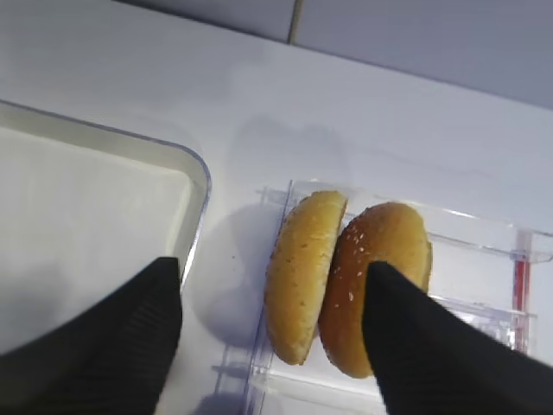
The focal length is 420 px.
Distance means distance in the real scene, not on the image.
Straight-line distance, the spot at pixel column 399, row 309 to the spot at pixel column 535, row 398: 38 millimetres.
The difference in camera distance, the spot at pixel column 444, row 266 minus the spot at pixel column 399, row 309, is 206 millimetres.
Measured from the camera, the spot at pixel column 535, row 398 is 57 millimetres away.
